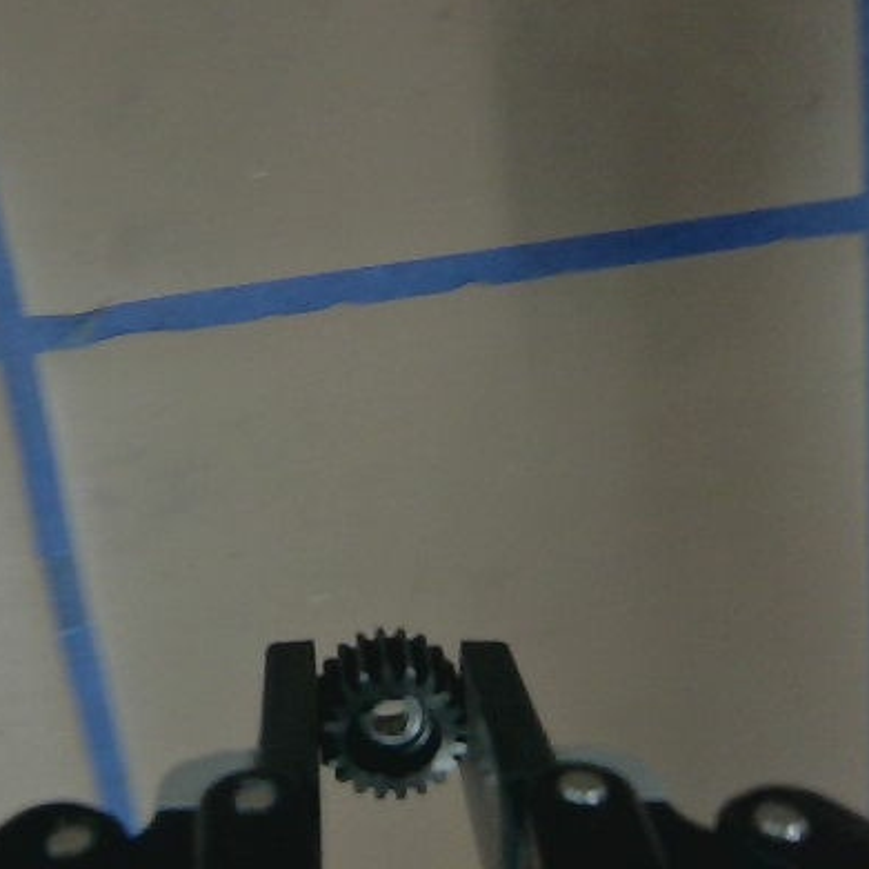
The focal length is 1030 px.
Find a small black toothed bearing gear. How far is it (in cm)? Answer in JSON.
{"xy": [392, 712], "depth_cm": 14.6}
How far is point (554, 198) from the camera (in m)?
0.273
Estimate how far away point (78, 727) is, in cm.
29.6
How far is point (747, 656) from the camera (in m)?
0.311
